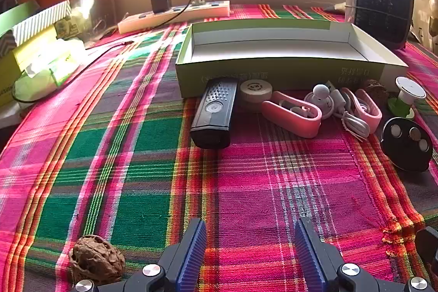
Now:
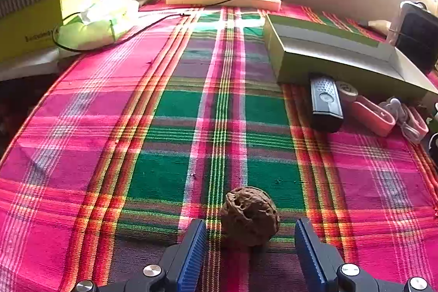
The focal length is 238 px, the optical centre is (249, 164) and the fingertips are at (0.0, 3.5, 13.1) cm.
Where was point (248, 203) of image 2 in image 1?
[78, 254]
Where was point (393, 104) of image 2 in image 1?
[319, 93]
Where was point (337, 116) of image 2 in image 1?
[220, 128]
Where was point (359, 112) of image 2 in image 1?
[271, 113]
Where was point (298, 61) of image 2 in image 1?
[194, 70]
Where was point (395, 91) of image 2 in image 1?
[343, 74]
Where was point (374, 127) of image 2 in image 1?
[292, 128]
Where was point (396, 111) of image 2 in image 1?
[329, 100]
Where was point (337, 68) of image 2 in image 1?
[249, 66]
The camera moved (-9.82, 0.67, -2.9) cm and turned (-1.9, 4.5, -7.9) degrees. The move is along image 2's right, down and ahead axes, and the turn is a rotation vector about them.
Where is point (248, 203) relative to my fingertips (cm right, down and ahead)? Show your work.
In image 1: (78, 254)
Lens distortion: too large to triangulate
Estimated depth ≈ 11.5 cm
Right of the camera = (x - centre x) · depth / focal length = (248 - 249) · 11.5 / 238 = 0.0 cm
Down from the camera = (y - centre y) · depth / focal length = (203 - 164) · 11.5 / 238 = 1.9 cm
Offset = (right, down, depth) - fingertips = (0.0, 1.9, 11.5) - (0.0, 3.5, 13.1) = (0.0, -1.6, -1.6) cm
Would the fingertips close on that exact spot? no
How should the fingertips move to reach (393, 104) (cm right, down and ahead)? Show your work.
In image 1: (319, 93)
Lens distortion: too large to triangulate
Estimated depth ≈ 20.1 cm
Right of the camera ≈ 14.4 cm
Down from the camera ≈ -6.0 cm
Offset = (right, down, depth) - fingertips = (14.4, -6.0, 20.1) - (0.0, 3.5, 13.1) = (14.4, -9.5, 7.0) cm
Would the fingertips close on that exact spot? no
